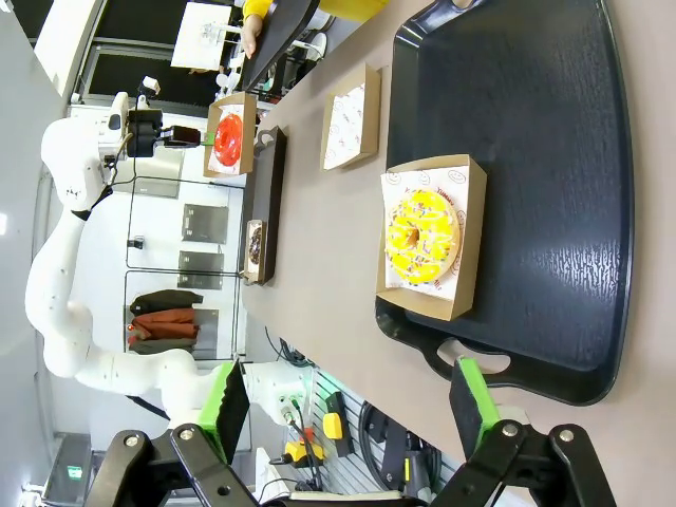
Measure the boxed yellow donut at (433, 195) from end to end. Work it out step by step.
True span ≈ 14.9 cm
Opposite edges: (427, 315), (435, 158)
Apparent span = √((435 - 427)² + (315 - 158)²) = 157 px
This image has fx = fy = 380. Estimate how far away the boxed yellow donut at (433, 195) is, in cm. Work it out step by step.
Distance from the camera = focal length × true span / apparent span = 380 × 14.9 / 157 = 36.1 cm
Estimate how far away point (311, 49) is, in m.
2.78
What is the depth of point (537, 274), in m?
0.28
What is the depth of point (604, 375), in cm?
20.6
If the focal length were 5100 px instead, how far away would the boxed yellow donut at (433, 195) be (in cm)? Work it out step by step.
Distance from the camera = focal length × true span / apparent span = 5100 × 14.9 / 157 = 484.0 cm
